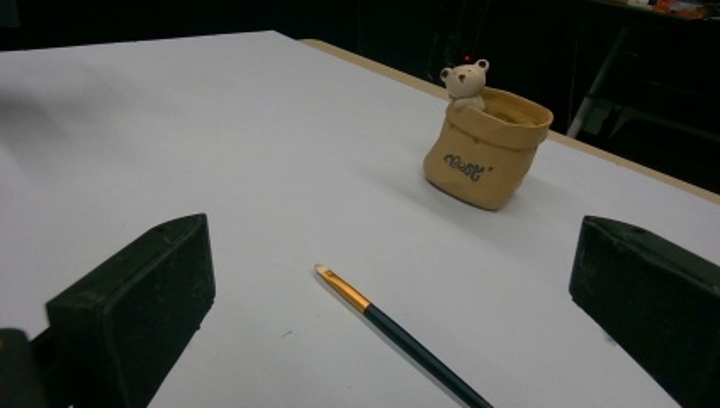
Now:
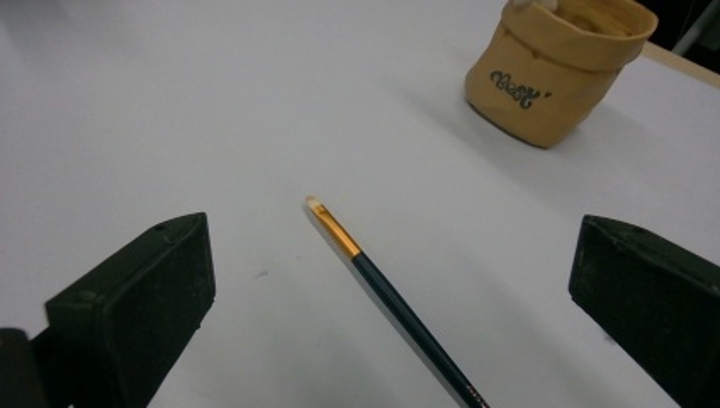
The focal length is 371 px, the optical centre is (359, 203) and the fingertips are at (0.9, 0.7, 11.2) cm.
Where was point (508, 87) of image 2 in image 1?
[459, 166]
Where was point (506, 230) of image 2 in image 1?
[482, 275]
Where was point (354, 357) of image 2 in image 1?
[382, 394]
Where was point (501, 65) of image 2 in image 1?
[452, 150]
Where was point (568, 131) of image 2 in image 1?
[509, 196]
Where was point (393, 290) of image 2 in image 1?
[404, 332]
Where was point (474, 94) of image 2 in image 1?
[433, 173]
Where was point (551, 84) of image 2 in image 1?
[491, 161]
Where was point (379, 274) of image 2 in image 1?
[389, 320]
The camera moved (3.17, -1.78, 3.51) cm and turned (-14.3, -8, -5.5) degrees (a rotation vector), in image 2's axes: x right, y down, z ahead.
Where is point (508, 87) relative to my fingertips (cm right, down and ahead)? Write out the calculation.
Match in image 1: (459, 166)
Lens distortion: small
With the camera's turn undone = (459, 166) rotated by (14.3, 8, 5.5) degrees = (533, 77)
Shift in x = 533 - 508 = 25 px
Pixels from centre = 533 - 359 = 174 px
Depth = (focal length · move right - pixels from centre · move ahead) / shift = (371 · 3.17 - 174 · 3.51) / 25 = (1176.07 - 610.74) / 25 = 565.33 / 25 = 22.6 cm
Right of the camera ≈ 9.2 cm
Down from the camera ≈ -7.1 cm
Offset = (right, down, depth) - fingertips = (9.2, -7.1, 22.6) - (0.9, 0.7, 11.2) = (8.3, -7.8, 11.4) cm
Is that point where the fingertips would close? no
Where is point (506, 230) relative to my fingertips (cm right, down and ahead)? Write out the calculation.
Match in image 1: (482, 275)
Lens distortion: small
With the camera's turn undone = (482, 275) rotated by (14.3, 8, 5.5) degrees = (536, 197)
Shift in y = 197 - 230 = -33 px
Pixels from centre = 197 - 203 = -6 px
Depth = (focal length · move down - pixels from centre · move ahead) / shift = (371 · (-1.78) - (-6) · 3.51) / (-33) = (-660.38 - (-21.06)) / (-33) = -639.32 / (-33) = 19.4 cm
Right of the camera = (x - centre x) · depth / focal length = (506 - 359) · 19.4 / 371 = 7.7 cm
Down from the camera = (y - centre y) · depth / focal length = (230 - 203) · 19.4 / 371 = 1.4 cm
Offset = (right, down, depth) - fingertips = (7.7, 1.4, 19.4) - (0.9, 0.7, 11.2) = (6.8, 0.7, 8.2) cm
Is that point where the fingertips would close? no
